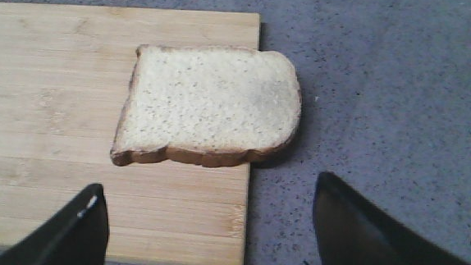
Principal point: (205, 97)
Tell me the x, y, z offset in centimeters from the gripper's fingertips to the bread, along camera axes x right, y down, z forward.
(0.2, -2.5, 19.6)

